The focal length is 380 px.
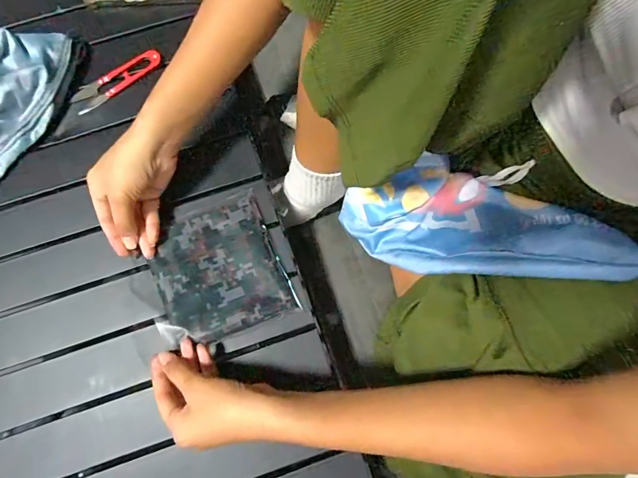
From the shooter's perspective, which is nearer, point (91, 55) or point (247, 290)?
point (247, 290)

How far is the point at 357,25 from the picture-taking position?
0.692 feet

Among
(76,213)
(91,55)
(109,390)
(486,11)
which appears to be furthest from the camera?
(91,55)

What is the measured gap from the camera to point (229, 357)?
0.38m

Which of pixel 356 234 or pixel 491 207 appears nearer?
pixel 491 207

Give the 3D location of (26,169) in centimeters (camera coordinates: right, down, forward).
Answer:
(-33.5, -7.9, 40.9)

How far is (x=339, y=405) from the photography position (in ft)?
0.97

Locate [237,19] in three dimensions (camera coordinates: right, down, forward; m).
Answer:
(-0.070, -0.187, 0.321)

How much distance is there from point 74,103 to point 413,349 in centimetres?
47.1

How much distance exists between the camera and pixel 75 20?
0.45 meters

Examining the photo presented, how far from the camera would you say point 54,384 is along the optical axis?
1.183 ft

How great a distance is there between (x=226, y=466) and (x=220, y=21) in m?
0.41

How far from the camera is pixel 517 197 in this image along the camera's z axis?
40.4cm

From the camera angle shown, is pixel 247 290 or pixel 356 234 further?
pixel 356 234

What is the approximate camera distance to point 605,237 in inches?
14.59

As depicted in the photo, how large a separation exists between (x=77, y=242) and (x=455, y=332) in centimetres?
39.9

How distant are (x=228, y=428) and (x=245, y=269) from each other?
0.15 m

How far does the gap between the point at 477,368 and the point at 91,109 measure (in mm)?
496

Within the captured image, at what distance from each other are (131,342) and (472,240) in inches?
14.37

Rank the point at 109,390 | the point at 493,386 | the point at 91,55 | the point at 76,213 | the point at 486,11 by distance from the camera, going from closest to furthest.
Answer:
the point at 486,11, the point at 493,386, the point at 109,390, the point at 76,213, the point at 91,55

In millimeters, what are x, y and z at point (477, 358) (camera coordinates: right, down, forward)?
(137, 104, 347)

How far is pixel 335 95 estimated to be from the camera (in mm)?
260

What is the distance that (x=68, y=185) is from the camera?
16.09 inches
